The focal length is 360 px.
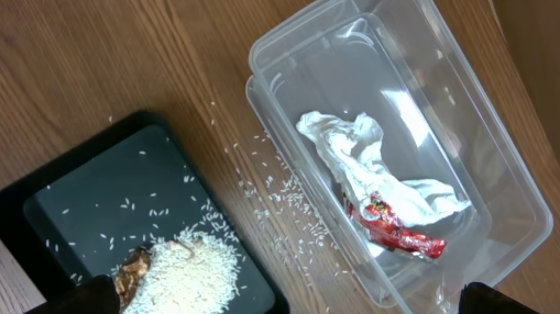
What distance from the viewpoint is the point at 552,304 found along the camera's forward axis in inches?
18.56

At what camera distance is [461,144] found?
42.8 cm

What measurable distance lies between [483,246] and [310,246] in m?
0.212

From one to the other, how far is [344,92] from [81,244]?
0.337 m

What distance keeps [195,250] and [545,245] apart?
46.7cm

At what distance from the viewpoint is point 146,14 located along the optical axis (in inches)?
15.79

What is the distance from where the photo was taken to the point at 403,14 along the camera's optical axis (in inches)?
14.77

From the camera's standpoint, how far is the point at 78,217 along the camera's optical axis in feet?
1.238

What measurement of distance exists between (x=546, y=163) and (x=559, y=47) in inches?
6.07

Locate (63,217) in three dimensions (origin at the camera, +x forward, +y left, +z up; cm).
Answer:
(37.5, 22.6, -6.4)

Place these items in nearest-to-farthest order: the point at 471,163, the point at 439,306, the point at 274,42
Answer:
the point at 274,42 → the point at 439,306 → the point at 471,163

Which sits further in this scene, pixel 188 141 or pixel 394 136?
pixel 394 136

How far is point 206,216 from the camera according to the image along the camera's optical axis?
1.305 ft

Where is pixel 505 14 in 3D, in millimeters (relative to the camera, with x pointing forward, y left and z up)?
(471, -302, 190)

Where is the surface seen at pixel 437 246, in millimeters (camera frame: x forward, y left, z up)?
(387, -175, -100)

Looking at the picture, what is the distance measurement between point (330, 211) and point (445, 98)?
7.24 inches

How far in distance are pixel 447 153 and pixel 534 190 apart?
0.369 ft

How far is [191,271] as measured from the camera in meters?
0.392

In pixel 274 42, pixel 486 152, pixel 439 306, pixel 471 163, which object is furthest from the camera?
pixel 471 163

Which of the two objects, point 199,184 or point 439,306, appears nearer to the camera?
point 439,306

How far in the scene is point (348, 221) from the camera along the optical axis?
0.360 metres

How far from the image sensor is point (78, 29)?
38.9 cm

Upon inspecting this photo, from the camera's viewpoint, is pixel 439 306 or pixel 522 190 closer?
pixel 439 306
